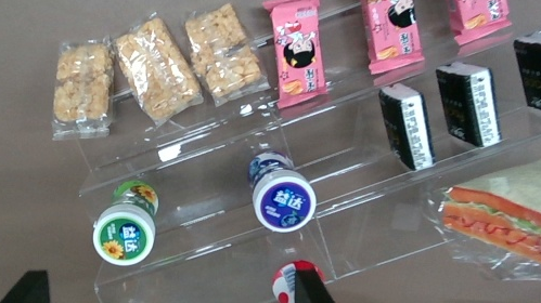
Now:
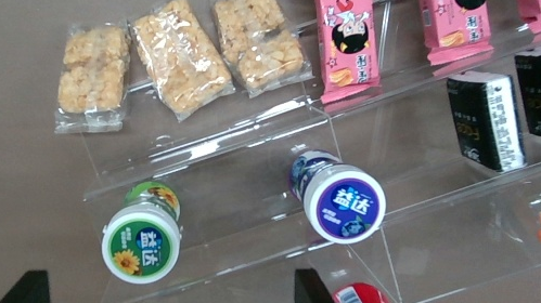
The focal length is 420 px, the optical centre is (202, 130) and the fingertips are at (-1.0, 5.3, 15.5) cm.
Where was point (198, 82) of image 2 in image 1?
[172, 94]
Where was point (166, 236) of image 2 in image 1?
[143, 229]
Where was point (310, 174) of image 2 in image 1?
[259, 176]
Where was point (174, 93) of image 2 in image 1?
[151, 103]
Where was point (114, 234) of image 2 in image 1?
[102, 228]
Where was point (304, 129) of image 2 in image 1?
[260, 133]
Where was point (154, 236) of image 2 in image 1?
[133, 229]
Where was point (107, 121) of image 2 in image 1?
[96, 128]
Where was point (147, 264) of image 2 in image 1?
[129, 251]
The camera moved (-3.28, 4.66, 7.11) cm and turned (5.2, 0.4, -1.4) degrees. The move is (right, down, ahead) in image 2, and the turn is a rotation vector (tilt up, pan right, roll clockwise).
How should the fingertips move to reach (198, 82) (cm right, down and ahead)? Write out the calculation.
In image 1: (172, 94)
Lens distortion: small
Without the rotation = (172, 94) rotated by (-5.2, -0.4, 1.4) degrees = (170, 131)
Parallax in y = 131 - 82 = 49 px
Pixels from centre = 131 - 130 = 1 px
Depth = (focal length * move down - pixels from centre * move ahead) / parallax = (420 * 4.66 - 1 * 7.11) / 49 = (1957.2 - 7.11) / 49 = 1950.09 / 49 = 39.8 cm
Right of the camera = (x - centre x) * depth / focal length = (198 - 202) * 39.8 / 420 = -0.4 cm
Down from the camera = (y - centre y) * depth / focal length = (82 - 130) * 39.8 / 420 = -4.5 cm
From the fingertips = (right, down, depth) - fingertips = (-0.4, -4.5, 39.8) - (-1.0, 5.3, 15.5) = (0.6, -9.8, 24.3) cm
Would the fingertips close on that exact spot? no
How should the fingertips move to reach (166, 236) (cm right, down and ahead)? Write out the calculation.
In image 1: (143, 229)
Lens distortion: small
Without the rotation = (143, 229) rotated by (-5.2, -0.4, 1.4) degrees = (135, 269)
Parallax in y = 269 - 236 = 33 px
Pixels from centre = 269 - 130 = 139 px
Depth = (focal length * move down - pixels from centre * move ahead) / parallax = (420 * 4.66 - 139 * 7.11) / 33 = (1957.2 - 988.29) / 33 = 968.91 / 33 = 29.4 cm
Right of the camera = (x - centre x) * depth / focal length = (166 - 202) * 29.4 / 420 = -2.5 cm
Down from the camera = (y - centre y) * depth / focal length = (236 - 130) * 29.4 / 420 = 7.4 cm
From the fingertips = (right, down, depth) - fingertips = (-2.5, 7.4, 29.4) - (-1.0, 5.3, 15.5) = (-1.5, 2.1, 13.9) cm
Would the fingertips close on that exact spot? no
